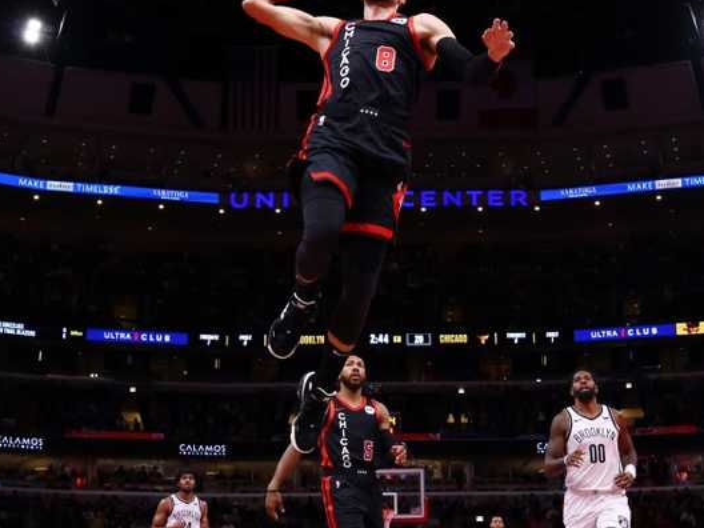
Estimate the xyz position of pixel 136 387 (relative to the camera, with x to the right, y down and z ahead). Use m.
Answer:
(-8.74, 5.01, 47.32)

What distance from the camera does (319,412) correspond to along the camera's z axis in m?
7.33

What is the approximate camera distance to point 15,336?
4547cm

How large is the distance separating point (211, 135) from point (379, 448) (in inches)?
1426

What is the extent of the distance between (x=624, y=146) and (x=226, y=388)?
61.9 feet

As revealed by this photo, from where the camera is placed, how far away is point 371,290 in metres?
6.37

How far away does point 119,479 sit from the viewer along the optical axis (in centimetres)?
4419

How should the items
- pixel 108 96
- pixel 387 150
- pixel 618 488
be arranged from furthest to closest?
pixel 108 96
pixel 618 488
pixel 387 150

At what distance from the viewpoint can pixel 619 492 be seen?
9.45m

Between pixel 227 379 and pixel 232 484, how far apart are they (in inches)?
193

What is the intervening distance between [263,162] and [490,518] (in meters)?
16.2

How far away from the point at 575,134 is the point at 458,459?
13793mm

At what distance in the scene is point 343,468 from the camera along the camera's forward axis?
923cm

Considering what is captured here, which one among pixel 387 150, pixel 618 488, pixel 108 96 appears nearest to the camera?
pixel 387 150

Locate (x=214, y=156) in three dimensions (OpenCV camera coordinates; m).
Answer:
(-5.39, -4.20, 45.54)

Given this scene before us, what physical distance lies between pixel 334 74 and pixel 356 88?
182mm

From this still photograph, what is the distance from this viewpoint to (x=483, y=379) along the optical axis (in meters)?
47.6

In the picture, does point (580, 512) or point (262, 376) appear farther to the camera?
point (262, 376)

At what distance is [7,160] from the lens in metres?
43.3

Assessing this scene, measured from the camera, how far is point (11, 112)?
43.2m

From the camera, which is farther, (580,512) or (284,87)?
(284,87)

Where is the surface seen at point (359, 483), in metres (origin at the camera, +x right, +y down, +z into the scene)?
(0.06, 1.74, 9.22)

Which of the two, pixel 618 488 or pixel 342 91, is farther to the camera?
pixel 618 488
